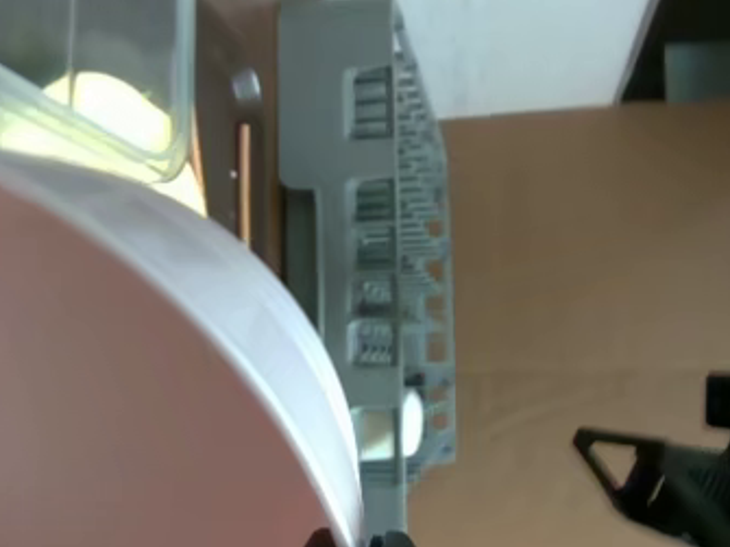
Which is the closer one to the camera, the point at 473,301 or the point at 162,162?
the point at 162,162

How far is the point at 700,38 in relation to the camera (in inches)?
37.88

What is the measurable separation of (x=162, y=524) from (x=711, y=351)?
41.36 inches

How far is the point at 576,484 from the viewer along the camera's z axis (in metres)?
1.06

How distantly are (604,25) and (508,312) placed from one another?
0.43 metres

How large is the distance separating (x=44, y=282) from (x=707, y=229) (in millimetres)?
1091

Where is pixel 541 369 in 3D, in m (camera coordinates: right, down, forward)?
(0.270, 0.148, 1.081)

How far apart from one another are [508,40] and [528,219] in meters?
0.30

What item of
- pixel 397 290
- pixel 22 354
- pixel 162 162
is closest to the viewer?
pixel 22 354

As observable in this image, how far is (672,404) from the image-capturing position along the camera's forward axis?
1041 millimetres

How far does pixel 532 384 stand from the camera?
108.1 centimetres

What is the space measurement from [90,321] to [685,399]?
106.9 cm

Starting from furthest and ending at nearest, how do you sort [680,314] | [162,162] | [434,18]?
1. [680,314]
2. [434,18]
3. [162,162]

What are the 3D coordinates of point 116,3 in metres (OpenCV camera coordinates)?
(-0.070, -0.076, 0.203)

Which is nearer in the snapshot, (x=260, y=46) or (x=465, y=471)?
(x=260, y=46)

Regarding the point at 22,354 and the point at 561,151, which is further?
the point at 561,151

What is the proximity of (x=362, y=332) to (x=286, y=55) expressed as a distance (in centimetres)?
24.8

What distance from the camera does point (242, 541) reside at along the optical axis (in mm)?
127

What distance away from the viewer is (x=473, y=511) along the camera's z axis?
107.9 cm

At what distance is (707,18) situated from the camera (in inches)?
35.89

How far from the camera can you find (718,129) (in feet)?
3.49

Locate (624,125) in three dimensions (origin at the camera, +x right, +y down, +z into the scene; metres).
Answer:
(0.393, -0.223, 1.090)

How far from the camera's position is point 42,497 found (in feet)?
0.44
